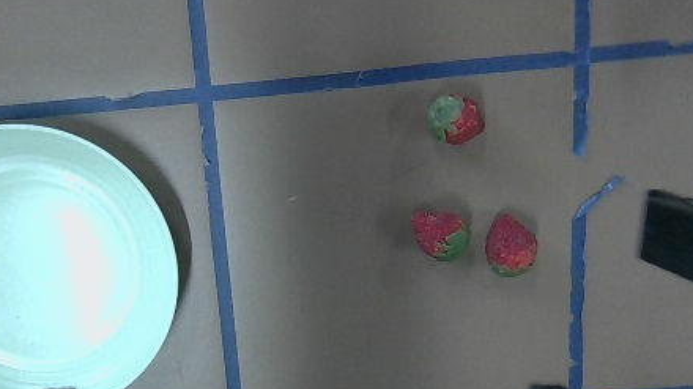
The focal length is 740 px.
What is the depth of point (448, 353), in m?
0.51
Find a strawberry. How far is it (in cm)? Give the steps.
Position in the image: (443, 232)
Endpoints: (414, 233), (468, 238)
Size in the image = √((468 - 414)² + (238 - 233)²) = 54 px
Real size ≈ 3.4 cm
Depth = focal length × real size / size in the image = 740 × 3.4 / 54 = 46.6 cm
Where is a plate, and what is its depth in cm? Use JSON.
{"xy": [25, 266], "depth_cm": 49.4}
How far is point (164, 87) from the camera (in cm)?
47.1
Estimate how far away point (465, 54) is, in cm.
46.2
